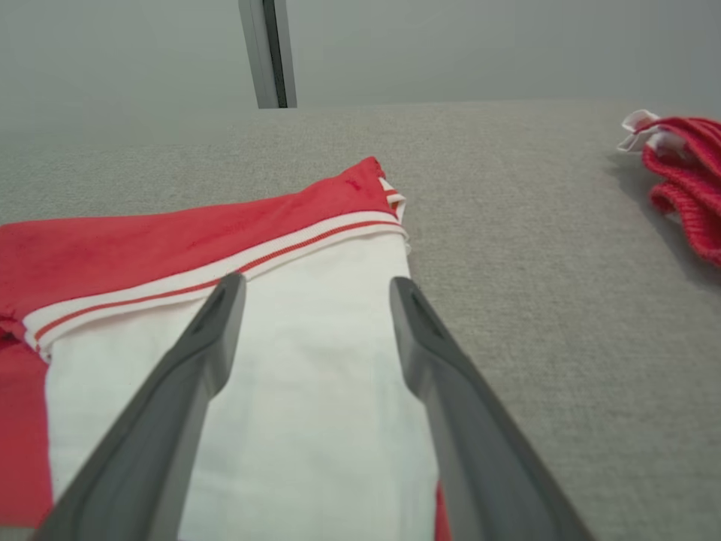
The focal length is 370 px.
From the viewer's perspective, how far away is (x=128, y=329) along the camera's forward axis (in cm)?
13.9

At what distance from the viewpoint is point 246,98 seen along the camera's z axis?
627mm

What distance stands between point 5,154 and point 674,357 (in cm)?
49.6

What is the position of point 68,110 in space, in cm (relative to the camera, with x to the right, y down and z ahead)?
(-54.4, -30.1, 62.0)

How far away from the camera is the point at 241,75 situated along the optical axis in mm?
601

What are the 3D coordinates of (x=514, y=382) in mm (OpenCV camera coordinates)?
(56, 41, 142)

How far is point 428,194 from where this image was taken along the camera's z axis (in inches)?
8.86

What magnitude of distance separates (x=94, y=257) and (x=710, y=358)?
0.27 metres

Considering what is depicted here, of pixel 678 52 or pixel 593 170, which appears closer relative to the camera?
pixel 593 170

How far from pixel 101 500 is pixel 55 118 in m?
0.86

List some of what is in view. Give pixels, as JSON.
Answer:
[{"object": "white panel", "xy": [308, 376]}]

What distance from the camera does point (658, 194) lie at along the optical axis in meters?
0.21

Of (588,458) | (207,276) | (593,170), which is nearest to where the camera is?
(588,458)

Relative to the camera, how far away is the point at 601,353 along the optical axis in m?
0.15

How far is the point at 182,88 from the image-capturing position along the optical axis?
60.8 centimetres

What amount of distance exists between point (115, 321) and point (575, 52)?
72.5 centimetres

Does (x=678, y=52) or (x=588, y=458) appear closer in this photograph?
(x=588, y=458)

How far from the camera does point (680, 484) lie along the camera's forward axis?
0.12 meters
